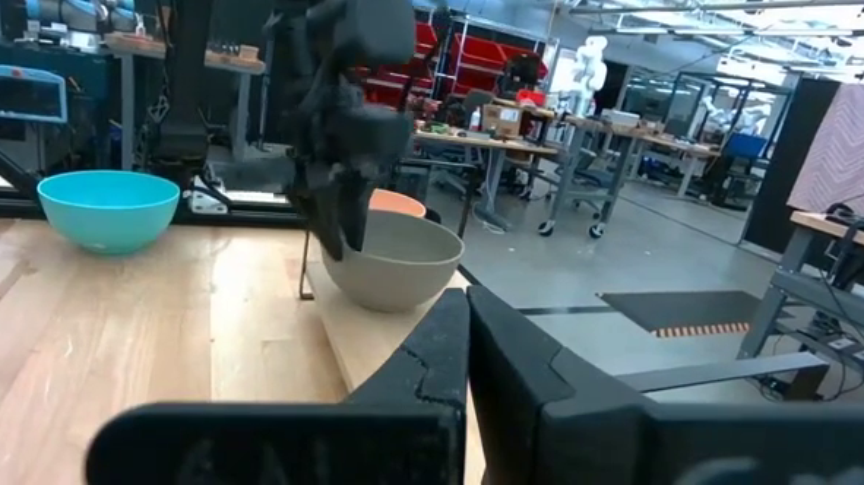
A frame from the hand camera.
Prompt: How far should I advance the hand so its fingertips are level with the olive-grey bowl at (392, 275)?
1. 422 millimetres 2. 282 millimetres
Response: 2

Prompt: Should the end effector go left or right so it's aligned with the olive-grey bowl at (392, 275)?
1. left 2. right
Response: 1

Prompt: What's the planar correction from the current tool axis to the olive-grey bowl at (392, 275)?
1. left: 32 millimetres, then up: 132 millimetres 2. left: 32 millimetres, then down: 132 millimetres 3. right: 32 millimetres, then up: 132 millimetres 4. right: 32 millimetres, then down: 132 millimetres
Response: 2

